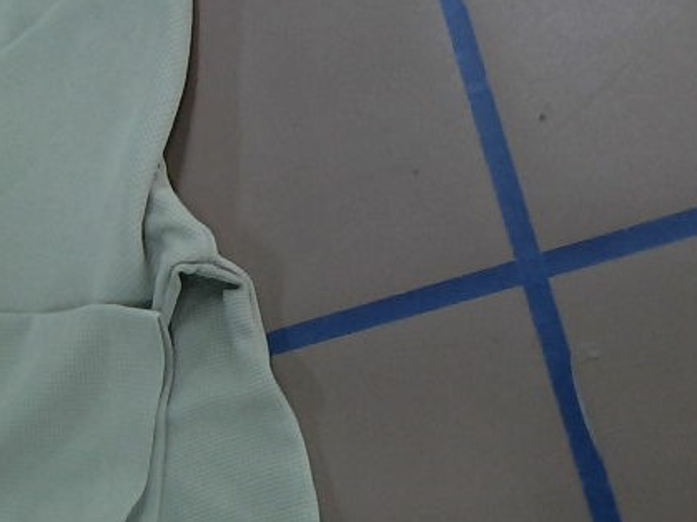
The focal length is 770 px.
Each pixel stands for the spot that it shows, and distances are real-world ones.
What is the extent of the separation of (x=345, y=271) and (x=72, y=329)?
12.4cm

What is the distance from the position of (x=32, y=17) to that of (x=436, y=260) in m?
0.247

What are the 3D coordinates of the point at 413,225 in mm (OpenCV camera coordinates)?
(26, -14, 310)

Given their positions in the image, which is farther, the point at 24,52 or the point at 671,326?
the point at 24,52

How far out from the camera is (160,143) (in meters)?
0.336

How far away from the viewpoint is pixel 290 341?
318mm

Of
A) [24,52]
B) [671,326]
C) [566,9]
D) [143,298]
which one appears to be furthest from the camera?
[24,52]

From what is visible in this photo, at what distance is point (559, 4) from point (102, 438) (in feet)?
0.859

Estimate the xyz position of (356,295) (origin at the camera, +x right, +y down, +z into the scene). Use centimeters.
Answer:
(0.3, 1.4, 31.2)

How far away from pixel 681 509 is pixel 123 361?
223 millimetres

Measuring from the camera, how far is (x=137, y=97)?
348mm

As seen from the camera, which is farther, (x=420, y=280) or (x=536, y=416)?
(x=420, y=280)

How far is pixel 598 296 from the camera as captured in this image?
0.283m

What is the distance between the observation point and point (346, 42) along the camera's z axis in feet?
1.092

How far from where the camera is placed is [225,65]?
0.351 metres

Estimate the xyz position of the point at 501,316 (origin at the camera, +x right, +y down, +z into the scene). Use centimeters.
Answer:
(5.8, 2.1, 29.3)

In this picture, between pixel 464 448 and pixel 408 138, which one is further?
pixel 408 138

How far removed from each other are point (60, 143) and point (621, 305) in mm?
260

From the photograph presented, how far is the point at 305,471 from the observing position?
11.93 inches

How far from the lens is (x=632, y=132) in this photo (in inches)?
11.34

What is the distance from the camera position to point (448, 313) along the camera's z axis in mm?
299

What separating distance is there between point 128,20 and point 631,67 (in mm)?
226

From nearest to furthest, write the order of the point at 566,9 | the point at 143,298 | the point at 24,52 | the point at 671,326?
1. the point at 671,326
2. the point at 566,9
3. the point at 143,298
4. the point at 24,52
